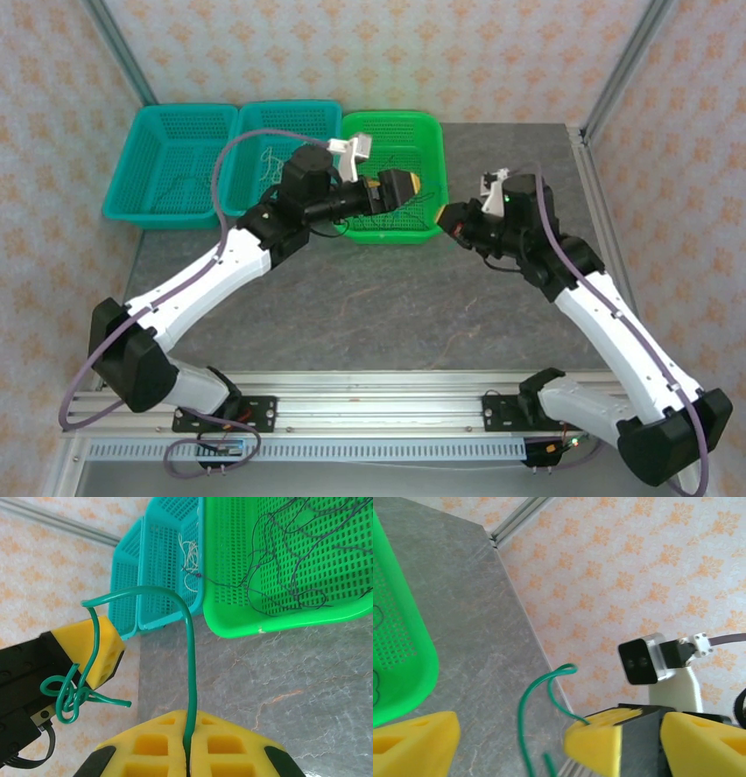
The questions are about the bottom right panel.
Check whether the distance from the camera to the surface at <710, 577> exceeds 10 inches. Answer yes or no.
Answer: yes
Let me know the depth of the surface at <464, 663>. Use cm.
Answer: I'd estimate 44.6 centimeters.
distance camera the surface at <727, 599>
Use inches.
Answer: 20.6 inches.
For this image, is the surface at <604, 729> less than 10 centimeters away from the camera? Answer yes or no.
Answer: no
